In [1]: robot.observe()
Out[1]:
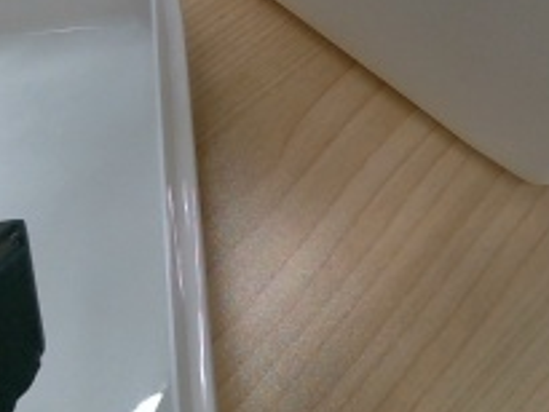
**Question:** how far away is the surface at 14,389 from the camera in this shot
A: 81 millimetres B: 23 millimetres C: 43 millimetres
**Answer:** A

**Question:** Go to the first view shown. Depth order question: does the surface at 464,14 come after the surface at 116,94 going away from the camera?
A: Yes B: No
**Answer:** B

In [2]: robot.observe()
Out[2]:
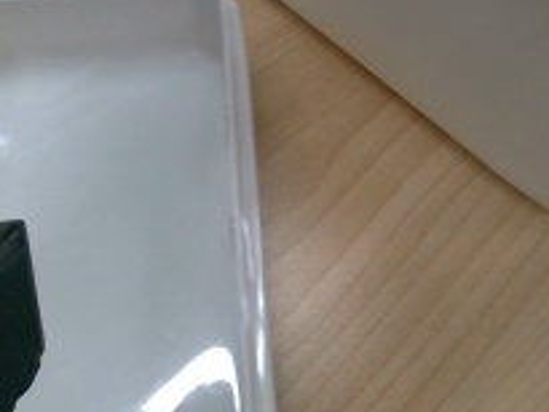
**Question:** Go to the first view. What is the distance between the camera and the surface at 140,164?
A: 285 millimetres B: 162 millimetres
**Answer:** B

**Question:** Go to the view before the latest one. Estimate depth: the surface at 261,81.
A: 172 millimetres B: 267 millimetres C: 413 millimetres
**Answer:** A

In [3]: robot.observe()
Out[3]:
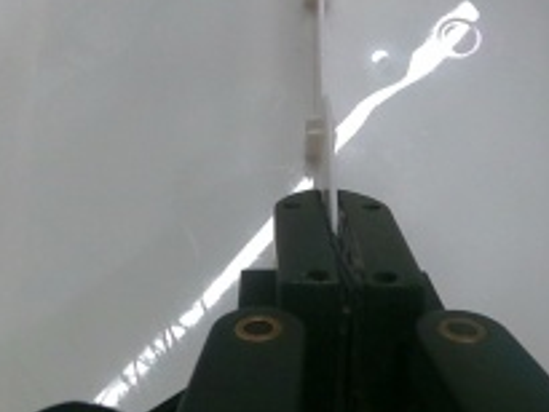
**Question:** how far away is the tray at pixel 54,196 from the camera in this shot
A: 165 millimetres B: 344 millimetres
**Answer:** A

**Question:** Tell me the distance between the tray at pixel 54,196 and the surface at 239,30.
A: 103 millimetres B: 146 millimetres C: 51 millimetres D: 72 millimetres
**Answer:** D

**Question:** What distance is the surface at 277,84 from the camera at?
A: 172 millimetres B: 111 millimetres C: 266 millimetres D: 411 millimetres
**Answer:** A

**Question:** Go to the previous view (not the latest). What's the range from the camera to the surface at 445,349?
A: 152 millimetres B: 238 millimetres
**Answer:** A

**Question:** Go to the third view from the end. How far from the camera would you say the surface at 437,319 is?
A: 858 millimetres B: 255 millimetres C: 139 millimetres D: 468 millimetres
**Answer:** C

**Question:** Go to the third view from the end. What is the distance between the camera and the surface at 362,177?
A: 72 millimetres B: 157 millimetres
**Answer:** B

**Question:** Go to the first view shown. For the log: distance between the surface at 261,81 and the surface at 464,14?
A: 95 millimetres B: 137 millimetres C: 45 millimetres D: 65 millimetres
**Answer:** D

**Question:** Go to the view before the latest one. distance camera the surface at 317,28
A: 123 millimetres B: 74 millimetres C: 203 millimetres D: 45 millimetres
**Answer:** C

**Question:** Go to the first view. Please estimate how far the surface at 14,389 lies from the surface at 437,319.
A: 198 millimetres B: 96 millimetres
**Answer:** B

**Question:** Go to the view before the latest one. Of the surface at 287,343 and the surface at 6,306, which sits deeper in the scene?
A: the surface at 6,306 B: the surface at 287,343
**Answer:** B

